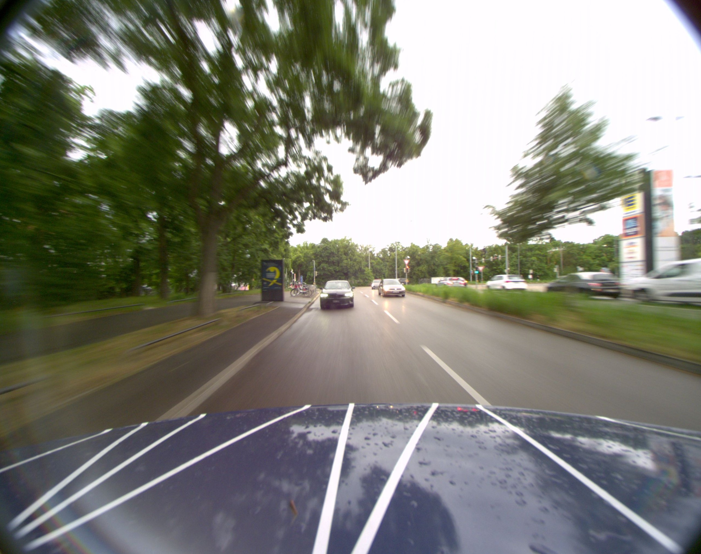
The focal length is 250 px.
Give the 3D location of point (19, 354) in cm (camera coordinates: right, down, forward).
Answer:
(-676, 158, 508)

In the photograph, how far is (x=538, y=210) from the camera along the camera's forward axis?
8364 millimetres

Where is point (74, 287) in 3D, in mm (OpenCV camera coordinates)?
(-9902, 373, 8933)

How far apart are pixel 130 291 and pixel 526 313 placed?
32964 millimetres

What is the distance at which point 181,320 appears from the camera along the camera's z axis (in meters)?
8.79

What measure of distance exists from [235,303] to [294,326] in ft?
24.6

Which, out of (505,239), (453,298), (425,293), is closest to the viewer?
(505,239)

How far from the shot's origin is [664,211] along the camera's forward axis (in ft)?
65.1

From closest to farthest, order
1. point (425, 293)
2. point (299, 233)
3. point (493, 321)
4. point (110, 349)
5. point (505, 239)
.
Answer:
point (110, 349) < point (505, 239) < point (493, 321) < point (299, 233) < point (425, 293)

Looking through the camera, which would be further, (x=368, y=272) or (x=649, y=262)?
(x=368, y=272)

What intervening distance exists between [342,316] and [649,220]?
26930mm

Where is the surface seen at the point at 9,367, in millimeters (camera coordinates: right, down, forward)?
(-5959, 1587, 4346)

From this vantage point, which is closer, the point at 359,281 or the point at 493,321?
the point at 493,321

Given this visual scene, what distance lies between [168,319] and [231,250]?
10.9 m

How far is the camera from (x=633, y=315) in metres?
5.88

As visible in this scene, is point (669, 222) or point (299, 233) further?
point (669, 222)

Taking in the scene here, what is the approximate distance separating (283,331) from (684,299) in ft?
46.5

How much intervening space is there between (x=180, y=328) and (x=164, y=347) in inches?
83.1

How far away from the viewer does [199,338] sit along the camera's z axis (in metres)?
6.17

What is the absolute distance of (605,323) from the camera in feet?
18.7

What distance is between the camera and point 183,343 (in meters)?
5.65

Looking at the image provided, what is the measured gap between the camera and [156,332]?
659 centimetres

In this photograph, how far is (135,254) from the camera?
22108 mm
